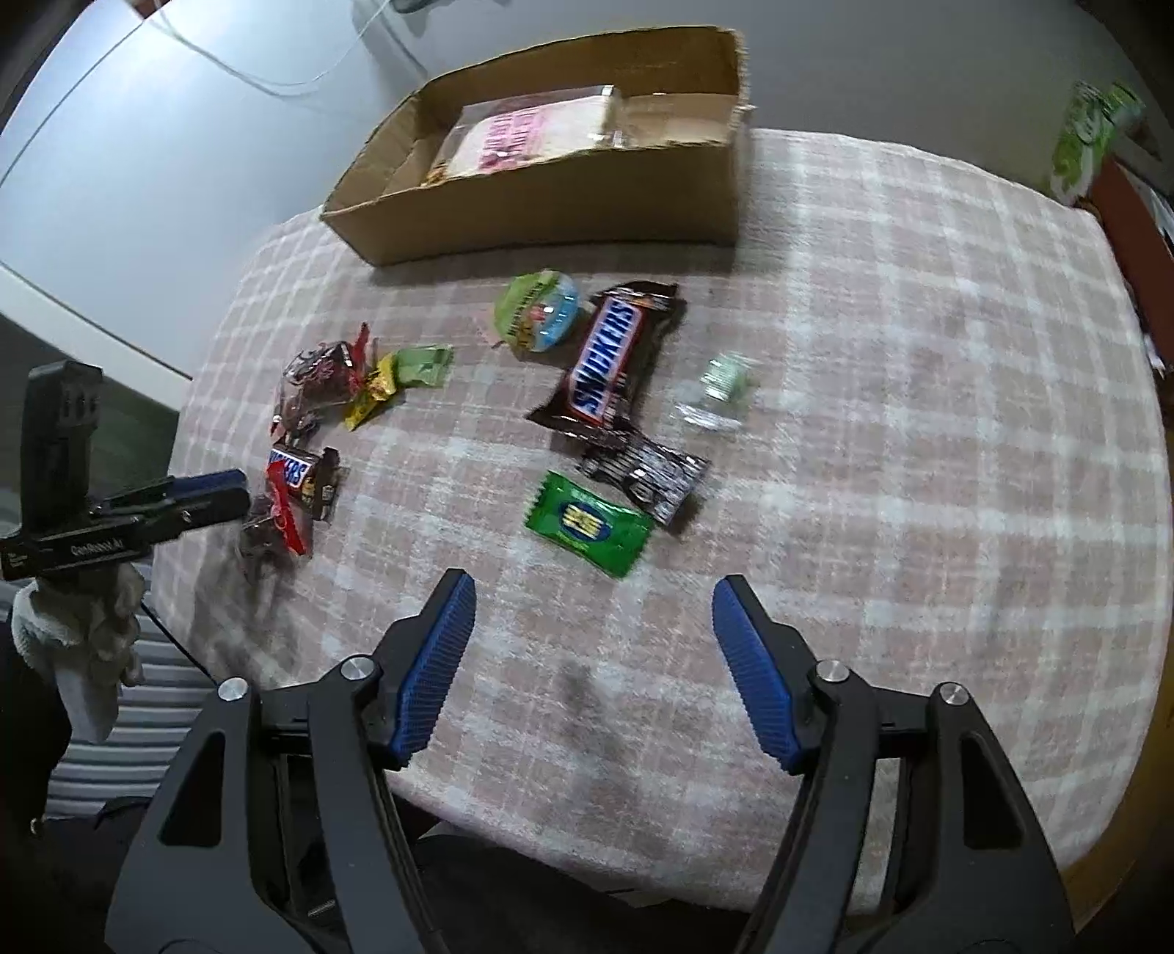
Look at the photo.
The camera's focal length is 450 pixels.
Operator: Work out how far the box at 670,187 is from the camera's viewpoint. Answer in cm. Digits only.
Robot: 16.9
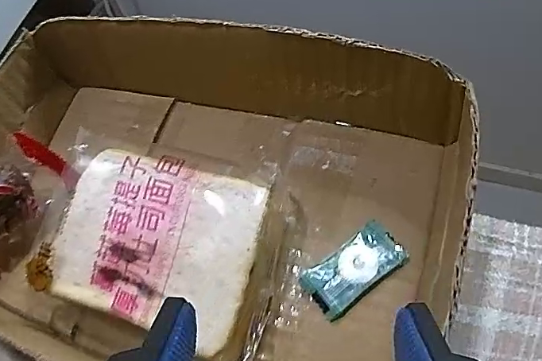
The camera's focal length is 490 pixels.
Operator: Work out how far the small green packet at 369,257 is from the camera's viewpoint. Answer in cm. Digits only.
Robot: 22.3
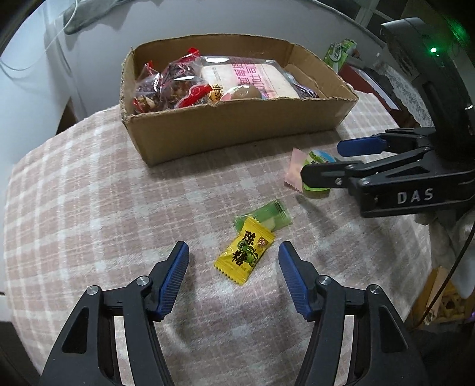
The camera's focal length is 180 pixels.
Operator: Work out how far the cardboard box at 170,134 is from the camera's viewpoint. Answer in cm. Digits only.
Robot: 12.7
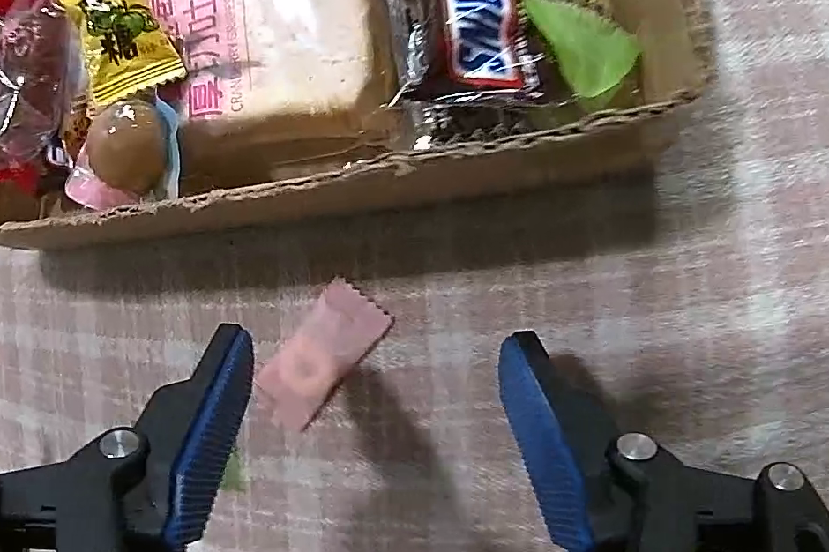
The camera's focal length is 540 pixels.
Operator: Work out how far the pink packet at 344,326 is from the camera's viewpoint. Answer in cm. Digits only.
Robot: 16.2
